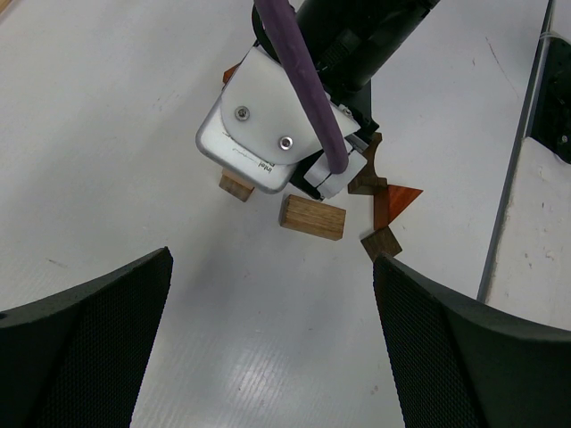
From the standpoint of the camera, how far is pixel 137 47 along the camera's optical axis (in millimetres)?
338

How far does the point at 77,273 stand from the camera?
0.909ft

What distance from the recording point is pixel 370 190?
35.5cm

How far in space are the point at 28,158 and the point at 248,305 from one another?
222mm

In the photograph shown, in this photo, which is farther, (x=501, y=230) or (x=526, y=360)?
(x=501, y=230)

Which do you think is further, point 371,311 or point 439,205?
point 439,205

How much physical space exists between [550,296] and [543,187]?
0.454ft

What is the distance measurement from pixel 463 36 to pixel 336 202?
329 millimetres

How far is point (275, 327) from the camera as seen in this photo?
0.311 meters

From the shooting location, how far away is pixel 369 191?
358 mm

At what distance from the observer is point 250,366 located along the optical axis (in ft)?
0.976

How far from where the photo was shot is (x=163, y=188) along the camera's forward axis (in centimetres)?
31.3

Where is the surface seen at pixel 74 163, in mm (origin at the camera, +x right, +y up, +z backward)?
(-179, 45, -296)

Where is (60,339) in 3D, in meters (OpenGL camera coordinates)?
(-0.050, -0.027, -0.077)

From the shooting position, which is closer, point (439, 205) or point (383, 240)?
point (383, 240)

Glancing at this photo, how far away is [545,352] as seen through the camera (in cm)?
5.0

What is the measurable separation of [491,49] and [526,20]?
10.5 cm

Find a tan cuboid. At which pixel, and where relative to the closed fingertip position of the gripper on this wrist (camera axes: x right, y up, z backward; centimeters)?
(312,217), offset (3.3, 1.7, -18.3)
